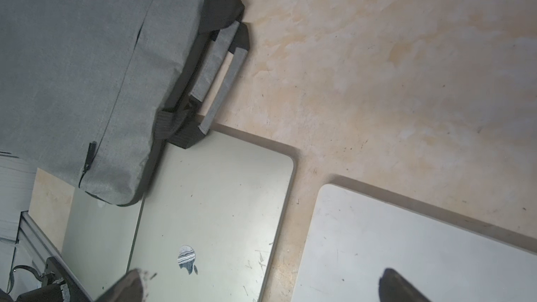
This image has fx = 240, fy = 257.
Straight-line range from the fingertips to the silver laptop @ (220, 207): 19.0 cm.
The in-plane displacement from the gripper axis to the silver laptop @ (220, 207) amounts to 5.0 cm left and 10.6 cm down.
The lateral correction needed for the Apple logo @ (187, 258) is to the left.
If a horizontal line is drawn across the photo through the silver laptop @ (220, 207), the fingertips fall below it.
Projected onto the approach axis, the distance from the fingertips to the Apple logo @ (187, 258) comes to 13.7 cm.
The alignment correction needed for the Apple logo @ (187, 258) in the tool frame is 9.4 cm left and 17.1 cm down.
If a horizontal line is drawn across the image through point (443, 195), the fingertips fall below it.
